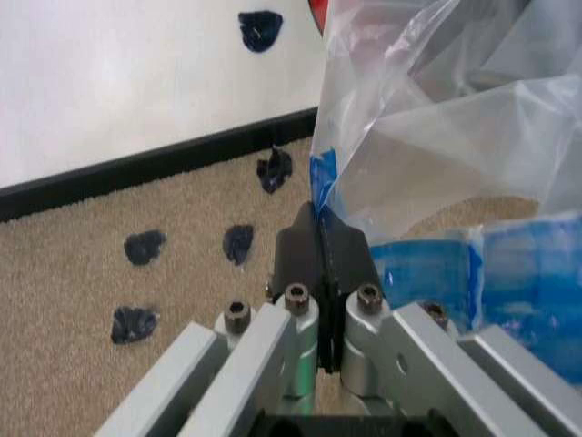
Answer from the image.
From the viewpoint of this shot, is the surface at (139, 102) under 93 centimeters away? yes
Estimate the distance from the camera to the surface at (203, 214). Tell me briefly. Looks like 50.6 centimeters.
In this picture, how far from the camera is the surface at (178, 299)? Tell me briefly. Somewhere near 43.9 centimeters.
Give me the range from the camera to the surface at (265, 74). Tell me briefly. Estimated at 48.2 centimeters.
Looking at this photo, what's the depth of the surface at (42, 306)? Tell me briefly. 42.1 centimeters from the camera.
